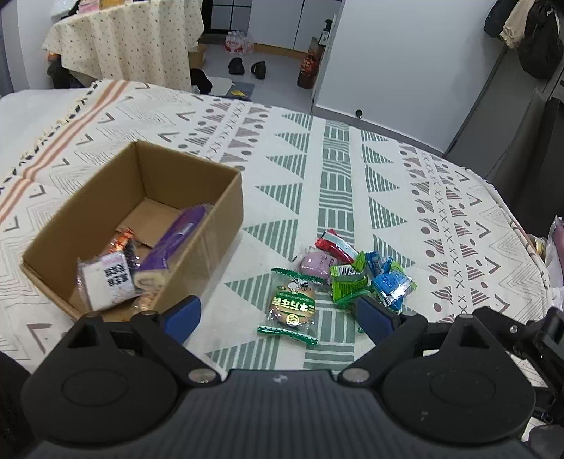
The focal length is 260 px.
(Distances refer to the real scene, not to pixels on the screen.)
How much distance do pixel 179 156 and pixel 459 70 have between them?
1.57m

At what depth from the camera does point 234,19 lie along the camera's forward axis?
7.328 feet

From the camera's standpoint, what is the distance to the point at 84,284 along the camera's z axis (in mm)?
220

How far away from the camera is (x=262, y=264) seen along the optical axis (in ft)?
1.04

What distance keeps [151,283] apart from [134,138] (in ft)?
1.18

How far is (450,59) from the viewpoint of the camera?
3.145 ft

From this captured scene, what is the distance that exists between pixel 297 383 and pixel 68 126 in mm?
702

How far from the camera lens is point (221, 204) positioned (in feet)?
0.77

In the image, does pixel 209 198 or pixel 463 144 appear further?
pixel 463 144

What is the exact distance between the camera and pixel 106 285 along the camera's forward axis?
22.2cm

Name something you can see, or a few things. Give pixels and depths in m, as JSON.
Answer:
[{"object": "white packet", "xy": [109, 278], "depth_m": 0.223}, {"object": "green-edged biscuit packet", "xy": [290, 305], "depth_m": 0.269}, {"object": "long purple packet", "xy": [173, 243], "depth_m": 0.239}, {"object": "cardboard box", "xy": [197, 184], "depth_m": 0.291}, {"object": "dotted cloth", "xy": [130, 38], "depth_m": 0.522}, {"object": "cloth-covered table", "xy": [352, 169], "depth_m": 0.463}]

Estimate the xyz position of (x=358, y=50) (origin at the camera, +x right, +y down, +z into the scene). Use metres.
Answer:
(0.421, -0.983, 1.093)

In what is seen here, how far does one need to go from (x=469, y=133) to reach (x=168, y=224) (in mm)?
1657

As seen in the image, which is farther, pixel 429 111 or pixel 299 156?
pixel 429 111

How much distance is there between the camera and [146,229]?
307 millimetres

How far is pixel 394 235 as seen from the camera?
383mm

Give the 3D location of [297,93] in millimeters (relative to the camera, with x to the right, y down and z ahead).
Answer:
(128, -981, 1626)

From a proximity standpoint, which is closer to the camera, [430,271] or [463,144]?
[430,271]
